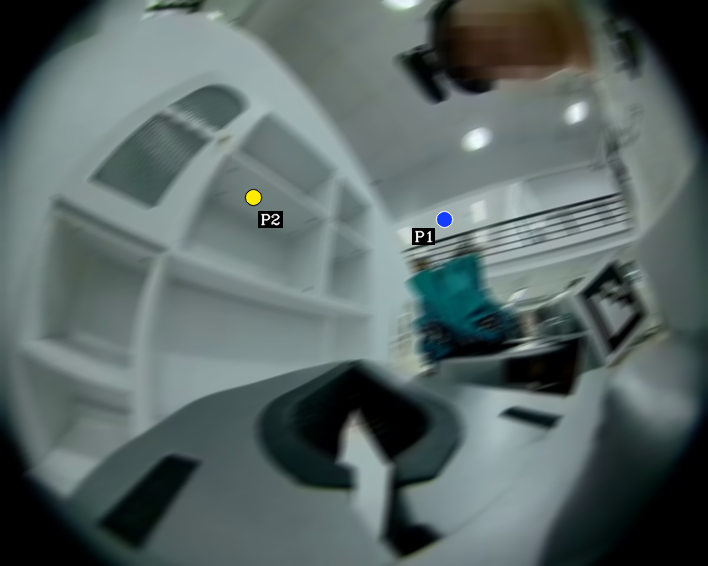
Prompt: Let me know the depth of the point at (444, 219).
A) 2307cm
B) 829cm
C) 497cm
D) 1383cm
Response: C)

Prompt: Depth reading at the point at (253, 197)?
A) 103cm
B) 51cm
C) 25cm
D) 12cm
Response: B)

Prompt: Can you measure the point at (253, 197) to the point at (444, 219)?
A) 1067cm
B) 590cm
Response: B)

